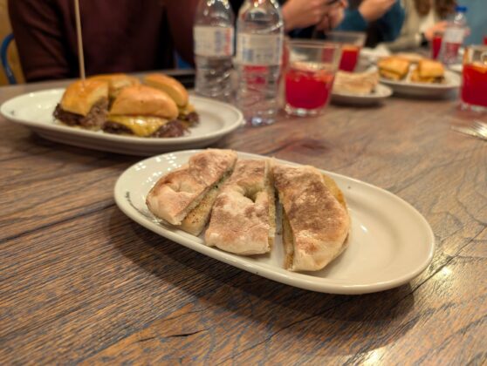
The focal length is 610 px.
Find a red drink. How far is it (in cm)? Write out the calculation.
Pixel: (308, 88)
Edges: (285, 90), (332, 85)
Span in pixels = sqrt((332 - 285)^2 + (90 - 85)^2) = 47 px
Physical span: about 6.2 cm
Distance = focal length * physical span / span in pixels = 610 * 6.2 / 47 = 80.5 cm
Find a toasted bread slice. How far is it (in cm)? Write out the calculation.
Pixel: (311, 217)
Edges: (301, 166), (320, 268)
Span in pixels = sqrt((320 - 301)^2 + (268 - 166)^2) = 104 px
Physical span: about 8.3 cm
Distance = focal length * physical span / span in pixels = 610 * 8.3 / 104 = 48.7 cm
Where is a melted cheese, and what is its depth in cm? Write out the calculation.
Pixel: (140, 124)
Edges: (108, 119), (165, 124)
Span in pixels = sqrt((165 - 108)^2 + (124 - 119)^2) = 57 px
Physical span: about 6.4 cm
Distance = focal length * physical span / span in pixels = 610 * 6.4 / 57 = 68.5 cm
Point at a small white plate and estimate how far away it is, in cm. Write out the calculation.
Pixel: (353, 271)
Edges: (114, 195), (431, 258)
Span in pixels = sqrt((431 - 114)^2 + (258 - 195)^2) = 323 px
Physical span: about 26.2 cm
Distance = focal length * physical span / span in pixels = 610 * 26.2 / 323 = 49.5 cm
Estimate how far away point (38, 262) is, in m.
0.481
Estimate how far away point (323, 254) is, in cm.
46.2
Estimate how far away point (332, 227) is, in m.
0.473
